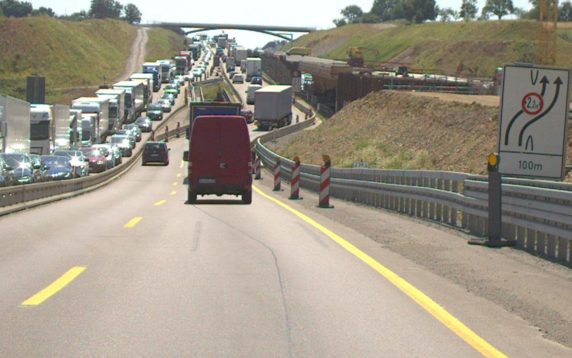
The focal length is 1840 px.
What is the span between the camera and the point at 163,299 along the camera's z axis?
17.6 m

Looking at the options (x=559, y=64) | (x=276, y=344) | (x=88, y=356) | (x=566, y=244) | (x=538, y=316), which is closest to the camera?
(x=88, y=356)

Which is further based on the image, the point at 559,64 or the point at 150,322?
the point at 559,64

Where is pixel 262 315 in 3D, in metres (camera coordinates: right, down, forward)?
(-0.20, 1.18, 16.03)

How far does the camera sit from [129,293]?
59.4ft

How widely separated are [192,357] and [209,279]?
7428mm

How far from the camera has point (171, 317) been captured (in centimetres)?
1573

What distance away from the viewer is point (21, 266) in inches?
841

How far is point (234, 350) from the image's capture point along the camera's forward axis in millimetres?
13358

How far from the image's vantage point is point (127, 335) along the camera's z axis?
560 inches

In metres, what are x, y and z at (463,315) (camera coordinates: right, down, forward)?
(1.57, 1.21, 16.42)

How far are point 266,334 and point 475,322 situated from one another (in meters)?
2.28

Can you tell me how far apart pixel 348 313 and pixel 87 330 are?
8.76 ft

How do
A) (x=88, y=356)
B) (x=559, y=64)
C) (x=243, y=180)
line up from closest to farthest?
(x=88, y=356) < (x=559, y=64) < (x=243, y=180)

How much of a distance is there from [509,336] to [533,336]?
0.20m

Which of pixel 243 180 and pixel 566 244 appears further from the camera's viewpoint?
pixel 243 180

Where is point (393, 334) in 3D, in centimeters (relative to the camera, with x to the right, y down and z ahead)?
(85, 122, 1460)

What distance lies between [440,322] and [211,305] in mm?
2295

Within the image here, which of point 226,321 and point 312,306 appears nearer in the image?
point 226,321

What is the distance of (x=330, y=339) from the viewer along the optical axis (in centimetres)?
1400

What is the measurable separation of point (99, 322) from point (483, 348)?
331 centimetres

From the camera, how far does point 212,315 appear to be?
15887 mm

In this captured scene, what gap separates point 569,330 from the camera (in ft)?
50.4
